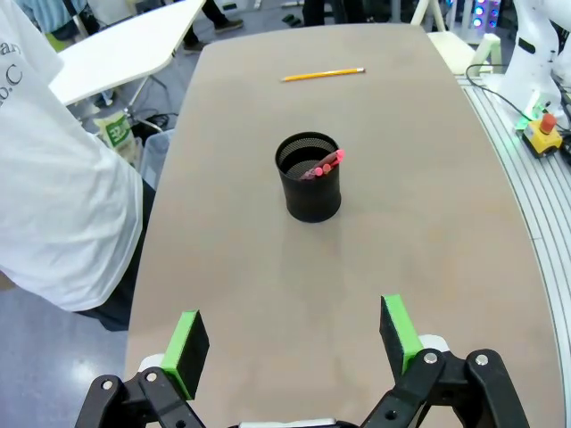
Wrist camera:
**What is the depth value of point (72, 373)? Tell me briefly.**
The camera is 134.7 centimetres from point (72, 373).

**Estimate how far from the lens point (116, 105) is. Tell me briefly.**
About 256.9 centimetres.

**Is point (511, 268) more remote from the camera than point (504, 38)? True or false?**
False.

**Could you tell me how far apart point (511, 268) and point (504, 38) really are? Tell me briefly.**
roughly 301.5 centimetres

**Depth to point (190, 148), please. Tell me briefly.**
It's about 58.3 centimetres away.

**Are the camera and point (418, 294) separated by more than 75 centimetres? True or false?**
False.

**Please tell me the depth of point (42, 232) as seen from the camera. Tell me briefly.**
43.2 centimetres or so.

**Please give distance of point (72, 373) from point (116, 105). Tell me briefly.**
Straight line: 229.0 centimetres.

